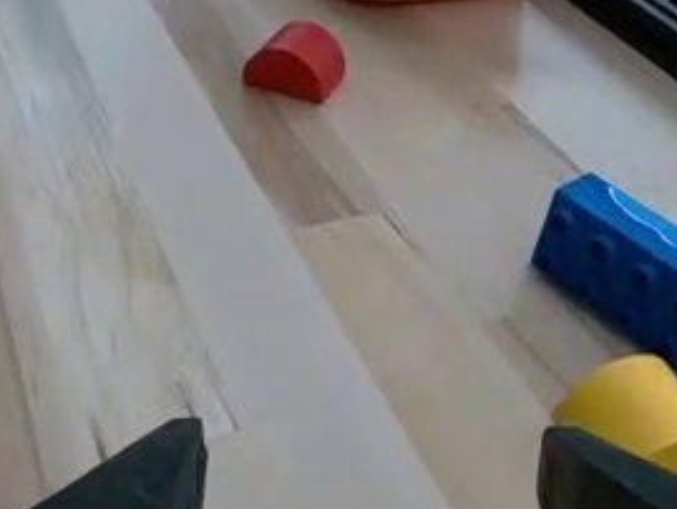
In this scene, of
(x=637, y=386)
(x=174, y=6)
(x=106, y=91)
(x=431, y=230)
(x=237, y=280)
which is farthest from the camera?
(x=174, y=6)

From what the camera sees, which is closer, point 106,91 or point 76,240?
point 76,240

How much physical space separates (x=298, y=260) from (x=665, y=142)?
7.28 inches

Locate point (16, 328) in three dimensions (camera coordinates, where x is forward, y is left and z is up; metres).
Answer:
(0.243, 0.098, -0.022)

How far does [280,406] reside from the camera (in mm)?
231

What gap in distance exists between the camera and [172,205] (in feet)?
0.972

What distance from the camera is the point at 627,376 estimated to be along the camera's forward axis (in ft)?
0.750

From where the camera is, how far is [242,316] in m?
0.257

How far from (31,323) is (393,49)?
0.769 feet

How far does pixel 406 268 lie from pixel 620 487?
0.660ft

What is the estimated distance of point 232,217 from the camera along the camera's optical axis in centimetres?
29.5

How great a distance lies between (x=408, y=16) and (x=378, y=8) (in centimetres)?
1.7

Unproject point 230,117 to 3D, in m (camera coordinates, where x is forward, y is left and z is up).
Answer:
(0.345, 0.045, 0.056)

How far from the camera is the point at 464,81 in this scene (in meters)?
0.390

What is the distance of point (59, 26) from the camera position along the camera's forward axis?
391mm

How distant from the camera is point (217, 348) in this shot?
0.806 feet

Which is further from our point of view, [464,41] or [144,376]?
[464,41]

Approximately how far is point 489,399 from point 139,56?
231 millimetres

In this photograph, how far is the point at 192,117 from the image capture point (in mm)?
342

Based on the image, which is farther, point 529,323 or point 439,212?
point 439,212

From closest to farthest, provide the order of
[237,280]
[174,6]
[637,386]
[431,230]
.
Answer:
[637,386]
[237,280]
[431,230]
[174,6]

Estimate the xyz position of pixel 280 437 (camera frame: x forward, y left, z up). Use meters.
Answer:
(0.223, 0.016, -0.050)
